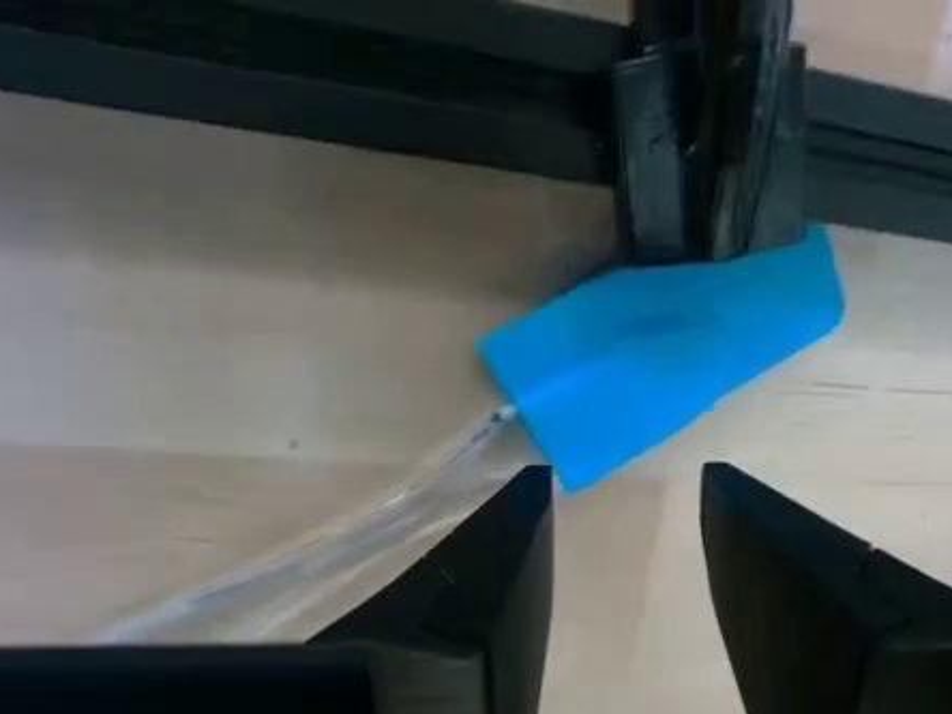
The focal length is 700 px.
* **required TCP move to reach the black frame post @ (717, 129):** right 1 cm, up 5 cm, back 1 cm
